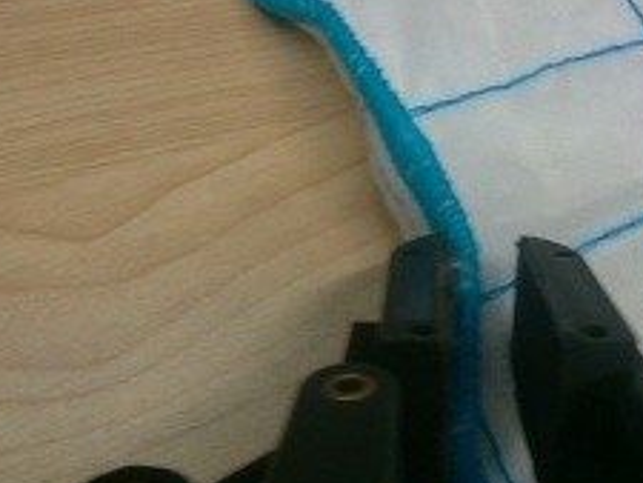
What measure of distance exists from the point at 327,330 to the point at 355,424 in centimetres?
4.6

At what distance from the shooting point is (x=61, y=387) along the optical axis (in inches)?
4.23

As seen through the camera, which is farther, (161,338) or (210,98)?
(210,98)

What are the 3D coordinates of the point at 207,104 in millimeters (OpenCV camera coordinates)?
(-23, -29, 138)

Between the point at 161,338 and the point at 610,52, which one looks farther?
the point at 610,52

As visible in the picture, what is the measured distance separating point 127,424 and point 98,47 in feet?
0.28

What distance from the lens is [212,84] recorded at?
14.0cm

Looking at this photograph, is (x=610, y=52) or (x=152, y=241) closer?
(x=152, y=241)

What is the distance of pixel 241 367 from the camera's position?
0.353 feet

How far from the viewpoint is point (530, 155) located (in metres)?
0.13

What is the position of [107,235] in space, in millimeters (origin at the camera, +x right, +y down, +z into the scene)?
(-38, -1, 122)

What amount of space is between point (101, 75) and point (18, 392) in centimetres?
6.9

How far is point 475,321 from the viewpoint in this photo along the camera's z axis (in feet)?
0.31

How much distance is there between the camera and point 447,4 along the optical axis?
152 millimetres

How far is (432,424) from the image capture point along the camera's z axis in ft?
0.24

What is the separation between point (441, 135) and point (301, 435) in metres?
0.09

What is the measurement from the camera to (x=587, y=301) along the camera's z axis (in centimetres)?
7.8

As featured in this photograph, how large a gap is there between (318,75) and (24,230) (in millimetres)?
66

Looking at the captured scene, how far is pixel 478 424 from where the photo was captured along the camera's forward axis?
0.09 metres

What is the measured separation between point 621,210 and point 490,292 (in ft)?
0.14

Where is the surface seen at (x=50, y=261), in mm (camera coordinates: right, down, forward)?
(-48, 4, 120)
